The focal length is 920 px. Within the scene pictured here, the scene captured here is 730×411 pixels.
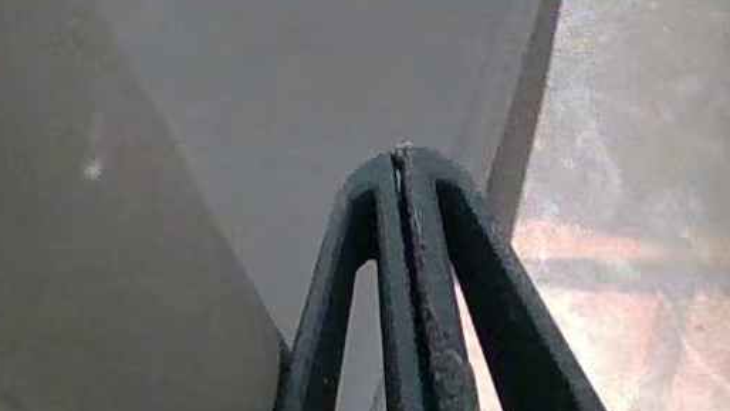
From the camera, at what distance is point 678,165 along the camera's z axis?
888 mm

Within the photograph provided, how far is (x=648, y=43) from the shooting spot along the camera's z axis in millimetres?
975

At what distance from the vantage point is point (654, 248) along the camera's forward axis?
83.9 centimetres

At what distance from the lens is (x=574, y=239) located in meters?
0.848

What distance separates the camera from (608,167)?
35.09 inches

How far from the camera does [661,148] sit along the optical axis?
900 mm

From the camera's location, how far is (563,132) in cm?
91.4

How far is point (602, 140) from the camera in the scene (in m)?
0.909
